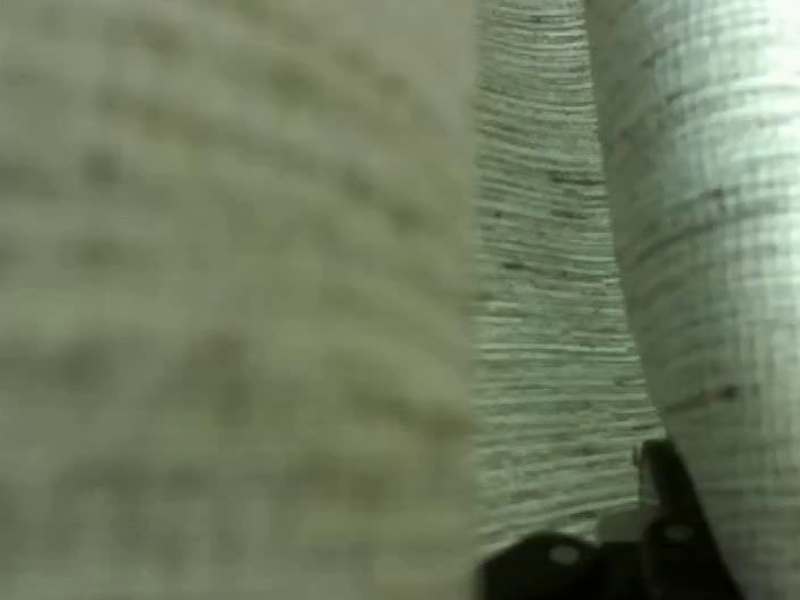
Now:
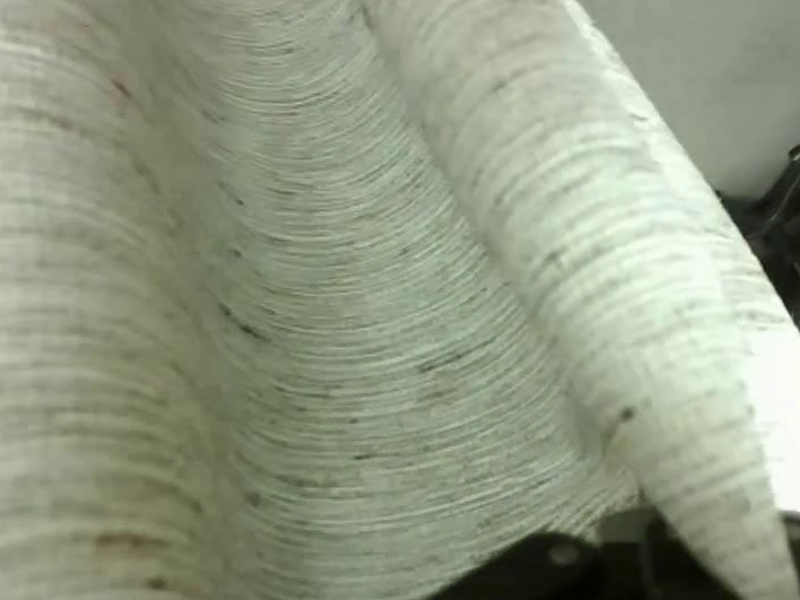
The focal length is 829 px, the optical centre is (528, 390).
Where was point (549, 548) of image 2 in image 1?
on the gripper
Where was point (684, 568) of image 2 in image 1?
on the gripper
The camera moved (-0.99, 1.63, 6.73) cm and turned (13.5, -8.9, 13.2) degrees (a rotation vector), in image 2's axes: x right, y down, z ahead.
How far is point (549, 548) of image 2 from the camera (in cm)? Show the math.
Match in image 1: it moves with the camera, so can't triangulate
Depth ~ 11.9 cm
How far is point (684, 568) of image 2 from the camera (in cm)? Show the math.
Match in image 1: it moves with the camera, so can't triangulate
Depth ~ 11.5 cm
